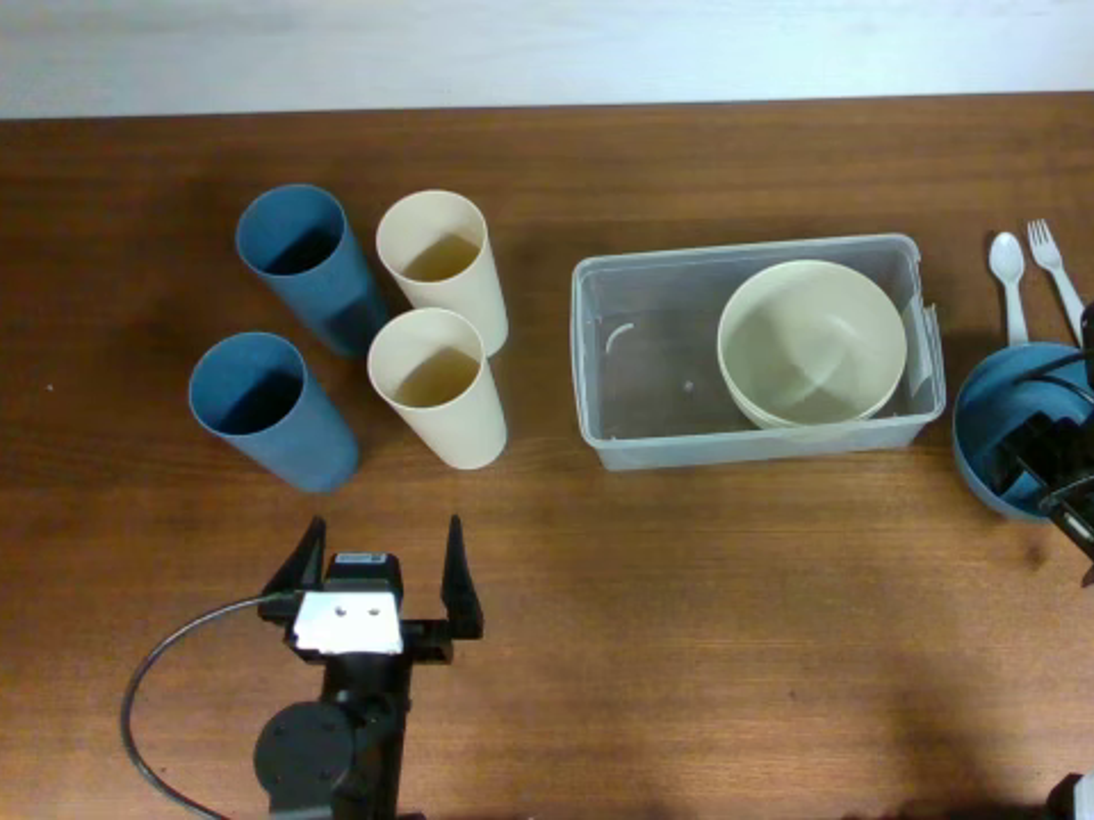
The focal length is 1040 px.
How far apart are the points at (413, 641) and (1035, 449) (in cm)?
48.9
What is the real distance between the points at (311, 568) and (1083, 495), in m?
0.574
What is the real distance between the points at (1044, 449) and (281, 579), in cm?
57.6
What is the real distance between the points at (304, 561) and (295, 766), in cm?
17.6
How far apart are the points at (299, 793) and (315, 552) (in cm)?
21.5
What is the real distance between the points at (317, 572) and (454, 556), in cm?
11.1
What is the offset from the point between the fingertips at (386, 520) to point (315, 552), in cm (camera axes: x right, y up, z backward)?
-4.9, -2.2, 0.8
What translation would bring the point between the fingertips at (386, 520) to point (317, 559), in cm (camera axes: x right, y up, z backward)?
-4.8, -2.7, 0.8
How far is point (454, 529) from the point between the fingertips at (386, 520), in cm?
5.5
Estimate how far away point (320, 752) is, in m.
0.591
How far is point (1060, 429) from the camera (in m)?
0.835
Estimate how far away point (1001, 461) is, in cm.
84.4
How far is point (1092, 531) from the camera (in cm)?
78.5
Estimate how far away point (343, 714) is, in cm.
60.1
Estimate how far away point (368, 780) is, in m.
0.625
